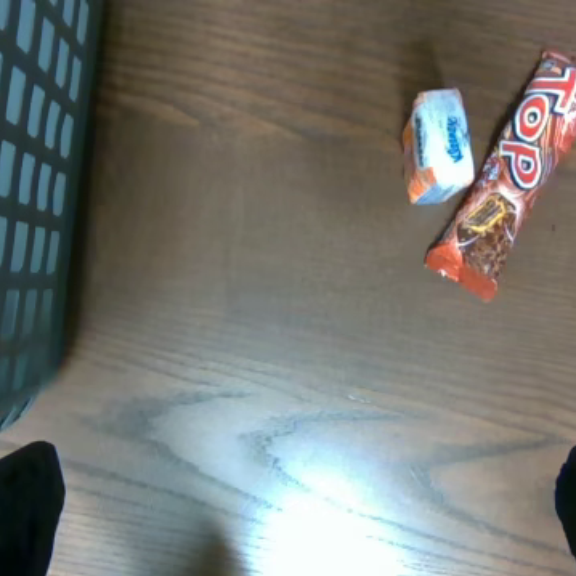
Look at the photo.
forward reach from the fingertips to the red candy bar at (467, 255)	24.4 cm
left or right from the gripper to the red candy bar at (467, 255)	Right
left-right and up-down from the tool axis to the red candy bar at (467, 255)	Right by 10.5 cm, down by 5.7 cm
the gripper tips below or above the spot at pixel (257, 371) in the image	Below
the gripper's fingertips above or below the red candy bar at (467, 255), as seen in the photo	Below
